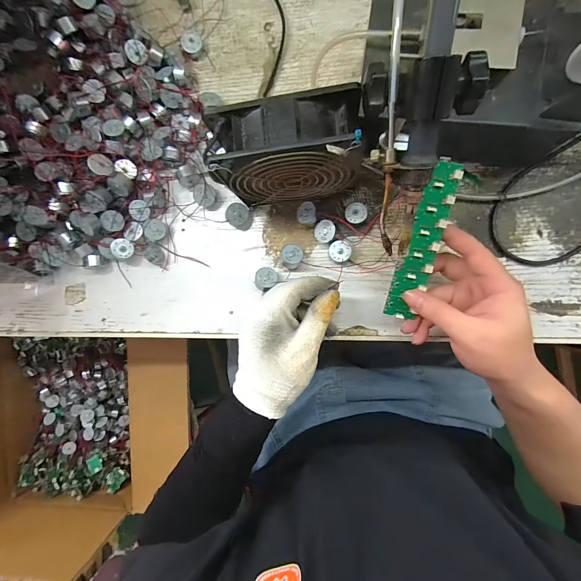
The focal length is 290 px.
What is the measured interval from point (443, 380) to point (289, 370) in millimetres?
272

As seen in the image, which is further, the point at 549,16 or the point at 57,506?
the point at 57,506

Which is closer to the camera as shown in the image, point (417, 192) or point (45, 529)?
point (417, 192)

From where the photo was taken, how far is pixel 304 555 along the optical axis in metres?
0.23

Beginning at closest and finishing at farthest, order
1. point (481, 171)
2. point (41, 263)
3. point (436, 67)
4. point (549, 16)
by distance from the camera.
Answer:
1. point (436, 67)
2. point (549, 16)
3. point (481, 171)
4. point (41, 263)

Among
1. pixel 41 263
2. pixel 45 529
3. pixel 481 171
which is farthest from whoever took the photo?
pixel 45 529

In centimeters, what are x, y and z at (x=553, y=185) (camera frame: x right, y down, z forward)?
(26.2, -10.5, 28.9)

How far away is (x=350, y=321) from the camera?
32.1cm

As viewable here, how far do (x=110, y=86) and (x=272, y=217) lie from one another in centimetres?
22.9

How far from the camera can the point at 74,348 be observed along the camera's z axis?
0.53m

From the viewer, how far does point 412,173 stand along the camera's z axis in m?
0.19

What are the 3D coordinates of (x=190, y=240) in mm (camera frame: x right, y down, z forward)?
(-119, -60, 345)

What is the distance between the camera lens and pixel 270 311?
245 mm

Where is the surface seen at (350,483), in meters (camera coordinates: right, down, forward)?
(0.063, 0.204, 0.306)

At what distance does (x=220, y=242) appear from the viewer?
344 mm

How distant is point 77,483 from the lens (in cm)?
57.0

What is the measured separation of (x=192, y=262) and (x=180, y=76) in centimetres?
20.9

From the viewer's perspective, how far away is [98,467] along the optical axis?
0.58 metres

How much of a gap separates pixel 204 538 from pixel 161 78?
48.1cm

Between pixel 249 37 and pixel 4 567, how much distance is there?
3.134 ft

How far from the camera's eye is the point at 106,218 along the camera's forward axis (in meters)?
0.32

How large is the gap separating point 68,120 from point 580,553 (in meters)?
0.65

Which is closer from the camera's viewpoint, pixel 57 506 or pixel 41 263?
pixel 41 263
